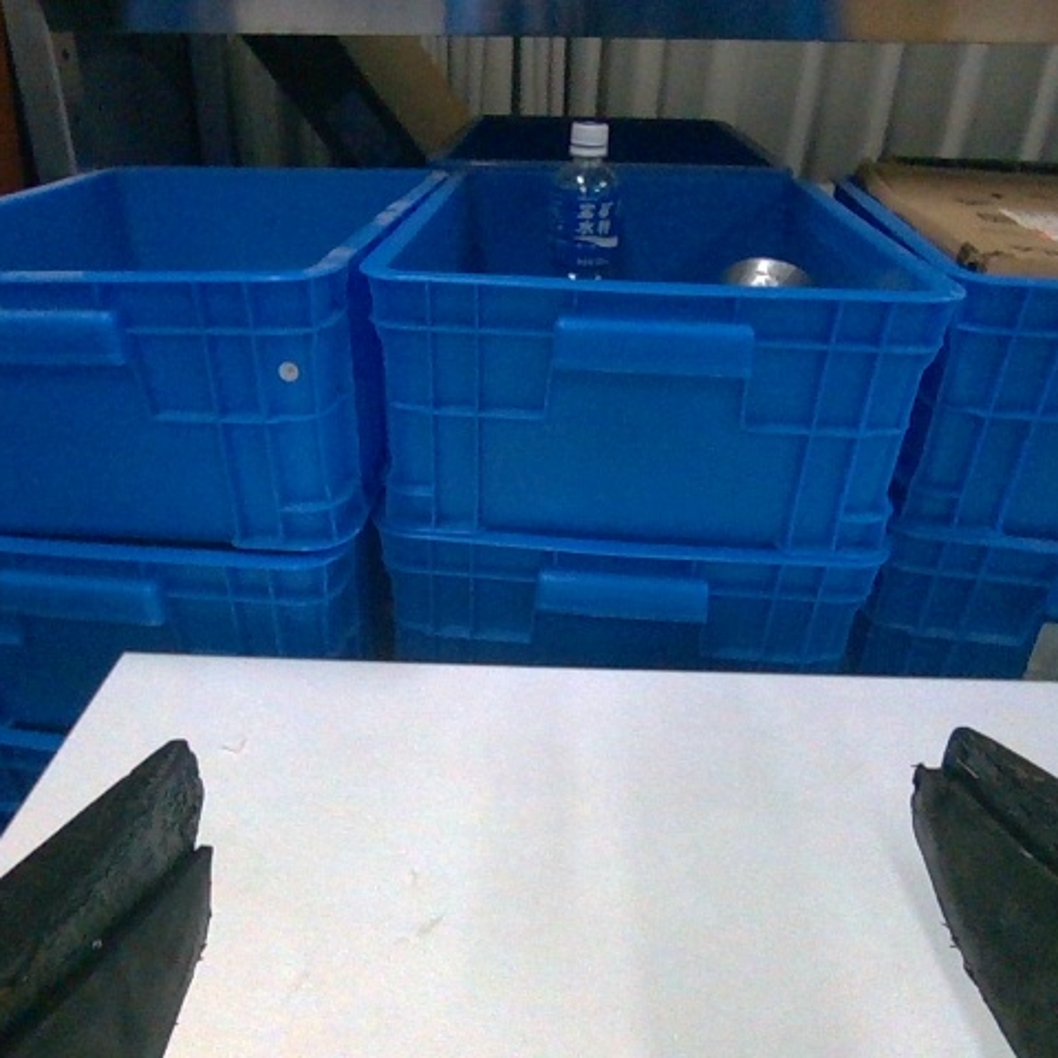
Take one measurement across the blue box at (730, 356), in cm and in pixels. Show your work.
Physical span ≈ 29.2 cm
Opposite edges: (384, 346), (926, 363)
Apparent span = √((926 - 384)² + (363 - 346)²) = 542 px
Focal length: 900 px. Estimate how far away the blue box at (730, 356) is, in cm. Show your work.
Depth = focal length · physical span / apparent span = 900 · 29.2 / 542 = 48.5 cm
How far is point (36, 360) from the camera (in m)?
0.463
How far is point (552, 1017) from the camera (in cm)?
33.8
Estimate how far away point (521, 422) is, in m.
0.507
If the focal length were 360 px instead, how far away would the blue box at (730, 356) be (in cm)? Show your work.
Depth = focal length · physical span / apparent span = 360 · 29.2 / 542 = 19.4 cm
